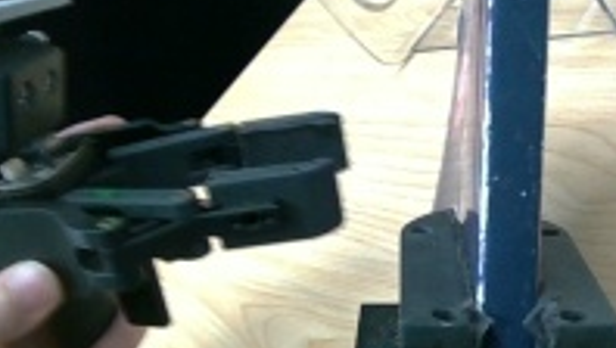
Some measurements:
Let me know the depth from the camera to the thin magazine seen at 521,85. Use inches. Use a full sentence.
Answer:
In camera coordinates, the thin magazine seen at 521,85 has a depth of 3.2 inches.
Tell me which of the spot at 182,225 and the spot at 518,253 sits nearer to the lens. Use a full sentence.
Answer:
Comparing the spot at 182,225 with the spot at 518,253, the nearer to the camera is the spot at 518,253.
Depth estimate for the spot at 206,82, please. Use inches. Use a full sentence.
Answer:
Looking through the camera, the spot at 206,82 is about 60.5 inches away.
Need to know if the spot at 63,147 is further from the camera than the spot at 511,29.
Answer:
Yes.
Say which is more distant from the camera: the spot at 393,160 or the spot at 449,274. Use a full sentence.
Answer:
Ranking the spot at 393,160 and the spot at 449,274 by depth, the farther comes out as the spot at 393,160.
